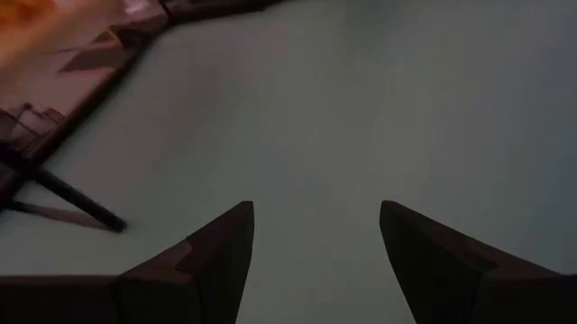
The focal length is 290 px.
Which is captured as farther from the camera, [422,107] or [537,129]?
[422,107]

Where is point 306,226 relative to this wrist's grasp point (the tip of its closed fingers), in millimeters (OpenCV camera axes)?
(2, 27, 109)

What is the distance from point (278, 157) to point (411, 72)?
6.20 inches

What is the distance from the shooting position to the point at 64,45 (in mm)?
218

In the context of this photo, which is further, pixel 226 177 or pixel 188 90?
pixel 188 90

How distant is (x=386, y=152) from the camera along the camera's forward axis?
23.9 centimetres

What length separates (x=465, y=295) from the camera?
0.203 feet

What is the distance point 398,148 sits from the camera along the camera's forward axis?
0.780 ft

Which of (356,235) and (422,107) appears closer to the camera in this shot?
(356,235)

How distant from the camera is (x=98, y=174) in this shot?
33.9 centimetres

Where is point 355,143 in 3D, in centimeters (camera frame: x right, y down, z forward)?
(5.6, -1.8, 25.4)

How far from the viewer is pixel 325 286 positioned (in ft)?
0.618

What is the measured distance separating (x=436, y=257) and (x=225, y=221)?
5.8 cm

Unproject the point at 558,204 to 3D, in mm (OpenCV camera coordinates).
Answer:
(164, 25, 178)

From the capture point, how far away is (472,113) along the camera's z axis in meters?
0.237

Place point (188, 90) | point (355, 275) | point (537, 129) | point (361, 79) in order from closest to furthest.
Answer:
point (355, 275), point (537, 129), point (361, 79), point (188, 90)

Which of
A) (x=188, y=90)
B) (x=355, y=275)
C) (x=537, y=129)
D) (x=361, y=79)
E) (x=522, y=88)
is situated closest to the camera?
(x=355, y=275)

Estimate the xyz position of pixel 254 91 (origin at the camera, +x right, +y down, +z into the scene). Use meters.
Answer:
(-0.043, -0.088, 0.349)

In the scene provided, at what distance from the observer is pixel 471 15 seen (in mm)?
314

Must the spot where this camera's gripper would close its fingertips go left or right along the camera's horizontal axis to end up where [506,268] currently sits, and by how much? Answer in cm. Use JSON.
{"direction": "right", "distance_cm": 3.3}

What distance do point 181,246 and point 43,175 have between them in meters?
0.203

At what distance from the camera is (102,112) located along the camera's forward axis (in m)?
0.434

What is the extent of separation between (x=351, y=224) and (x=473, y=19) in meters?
0.270

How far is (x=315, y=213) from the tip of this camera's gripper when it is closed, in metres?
0.116

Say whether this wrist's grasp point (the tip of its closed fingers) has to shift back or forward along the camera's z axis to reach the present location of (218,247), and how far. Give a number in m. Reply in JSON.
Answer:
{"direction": "back", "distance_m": 0.039}

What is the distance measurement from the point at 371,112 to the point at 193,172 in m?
0.183

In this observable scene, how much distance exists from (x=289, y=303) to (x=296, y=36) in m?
0.340
